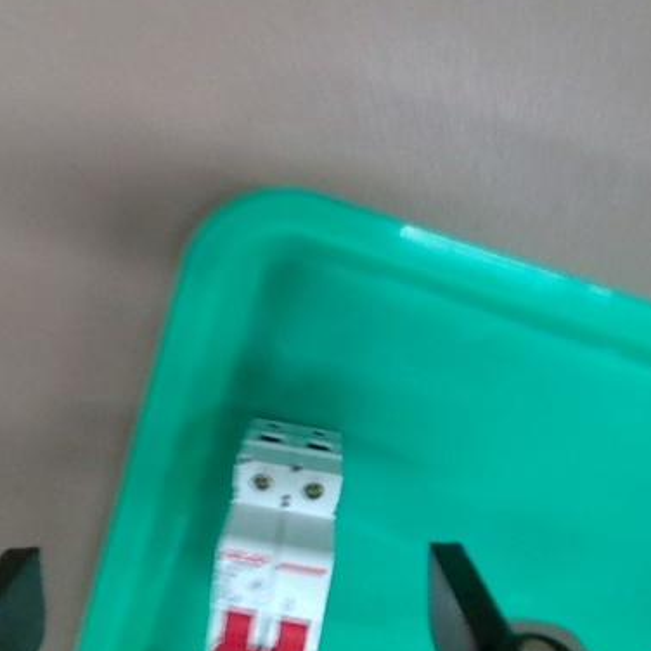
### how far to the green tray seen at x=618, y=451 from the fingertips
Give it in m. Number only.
0.172

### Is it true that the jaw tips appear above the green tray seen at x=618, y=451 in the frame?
no

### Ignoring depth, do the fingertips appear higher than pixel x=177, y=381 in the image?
no

